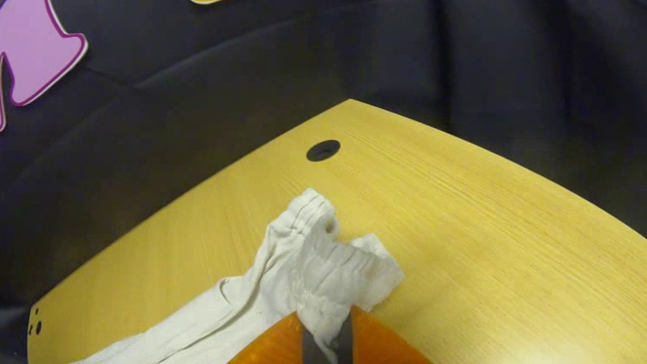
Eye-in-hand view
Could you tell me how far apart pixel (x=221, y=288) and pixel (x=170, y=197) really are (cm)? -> 31.2 centimetres
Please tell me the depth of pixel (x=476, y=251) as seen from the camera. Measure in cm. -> 18.6 centimetres
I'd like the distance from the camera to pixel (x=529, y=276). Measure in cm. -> 14.8 centimetres
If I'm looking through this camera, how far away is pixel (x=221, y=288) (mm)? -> 232 millimetres
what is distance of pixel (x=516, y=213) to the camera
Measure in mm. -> 195 millimetres
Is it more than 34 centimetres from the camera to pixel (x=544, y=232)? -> no
